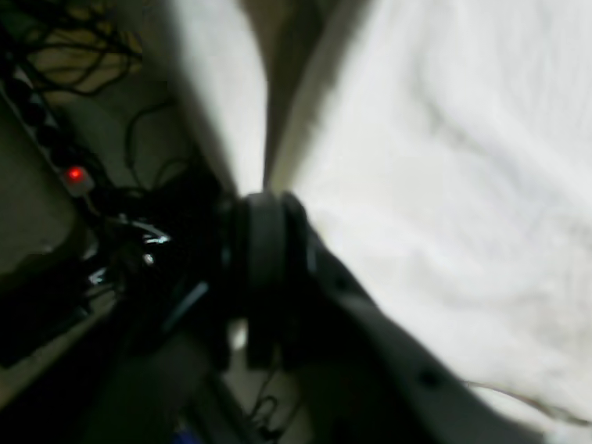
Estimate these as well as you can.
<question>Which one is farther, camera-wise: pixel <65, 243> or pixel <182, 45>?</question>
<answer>I think pixel <65, 243>.</answer>
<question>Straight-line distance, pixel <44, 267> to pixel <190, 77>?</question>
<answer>~87.1 centimeters</answer>
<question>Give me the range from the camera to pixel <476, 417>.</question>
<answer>It's 5.8 centimeters away.</answer>
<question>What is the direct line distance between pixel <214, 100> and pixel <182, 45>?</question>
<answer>It's about 1.7 centimeters.</answer>
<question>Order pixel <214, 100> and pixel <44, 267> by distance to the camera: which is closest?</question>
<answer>Looks like pixel <214, 100>.</answer>
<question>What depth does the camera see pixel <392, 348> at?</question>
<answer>Looks like 6.8 centimeters.</answer>
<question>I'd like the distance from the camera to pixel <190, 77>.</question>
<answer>11.8 centimeters.</answer>
